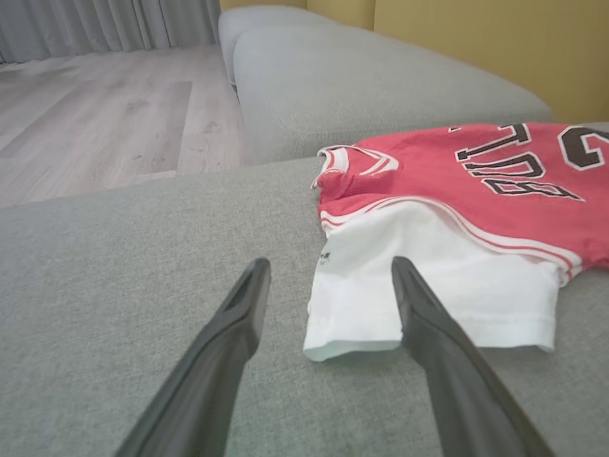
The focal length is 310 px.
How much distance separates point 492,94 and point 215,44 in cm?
312.8

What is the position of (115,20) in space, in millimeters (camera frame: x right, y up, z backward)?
(-1644, 1810, -2812)

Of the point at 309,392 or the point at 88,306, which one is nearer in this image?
the point at 309,392

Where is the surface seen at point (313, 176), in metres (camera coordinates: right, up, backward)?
(0.008, 0.046, -0.278)

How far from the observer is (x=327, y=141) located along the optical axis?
46.8cm

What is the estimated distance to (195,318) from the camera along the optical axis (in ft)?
0.51

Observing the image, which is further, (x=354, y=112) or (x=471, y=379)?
(x=354, y=112)

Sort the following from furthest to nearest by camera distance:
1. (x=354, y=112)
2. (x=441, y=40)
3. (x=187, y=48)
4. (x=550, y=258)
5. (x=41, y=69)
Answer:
(x=187, y=48)
(x=41, y=69)
(x=441, y=40)
(x=354, y=112)
(x=550, y=258)

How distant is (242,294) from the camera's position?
8.8 centimetres

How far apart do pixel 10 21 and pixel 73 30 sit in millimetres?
468

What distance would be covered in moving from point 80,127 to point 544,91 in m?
1.73

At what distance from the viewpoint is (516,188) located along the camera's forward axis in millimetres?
222

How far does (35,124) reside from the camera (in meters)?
1.51

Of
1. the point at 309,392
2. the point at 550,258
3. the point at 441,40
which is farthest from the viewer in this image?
the point at 441,40

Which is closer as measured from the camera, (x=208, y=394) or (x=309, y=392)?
(x=208, y=394)

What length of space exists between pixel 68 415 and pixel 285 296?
4.00 inches

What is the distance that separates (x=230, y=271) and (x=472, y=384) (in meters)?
0.14

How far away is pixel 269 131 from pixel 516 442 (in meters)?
0.55

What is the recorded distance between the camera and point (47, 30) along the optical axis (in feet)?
9.04

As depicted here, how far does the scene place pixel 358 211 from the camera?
0.19 m

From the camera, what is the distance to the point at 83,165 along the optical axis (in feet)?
3.78

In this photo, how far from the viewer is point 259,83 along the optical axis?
0.70m

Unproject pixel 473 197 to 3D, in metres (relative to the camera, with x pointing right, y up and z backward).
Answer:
(0.120, 0.023, -0.213)
